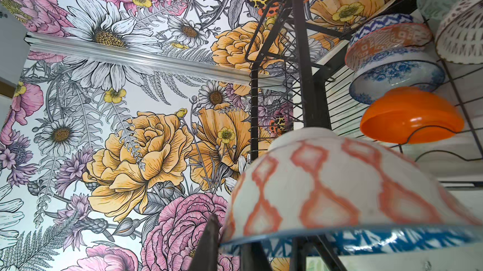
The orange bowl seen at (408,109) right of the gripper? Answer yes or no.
Yes
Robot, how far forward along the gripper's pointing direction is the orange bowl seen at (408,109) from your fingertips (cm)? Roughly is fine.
16
